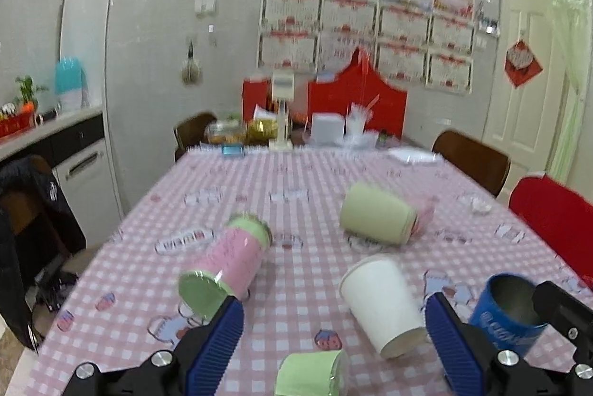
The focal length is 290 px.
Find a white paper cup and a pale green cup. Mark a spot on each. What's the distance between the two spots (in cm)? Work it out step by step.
White paper cup: pixel (379, 297), depth ≈ 27.0 cm
Pale green cup: pixel (310, 385), depth ≈ 18.3 cm
Difference across the image ≈ 7.3 cm
Depth difference = 27.0 − 18.3 = 8.7 cm
Total distance = √(difference across the image² + depth difference²) = √(7.3² + 8.7²) = 11.4 cm
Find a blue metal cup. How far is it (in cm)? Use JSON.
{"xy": [511, 334], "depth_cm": 17.3}
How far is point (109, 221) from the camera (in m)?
1.260
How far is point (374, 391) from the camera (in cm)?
23.4
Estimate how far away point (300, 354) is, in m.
0.216
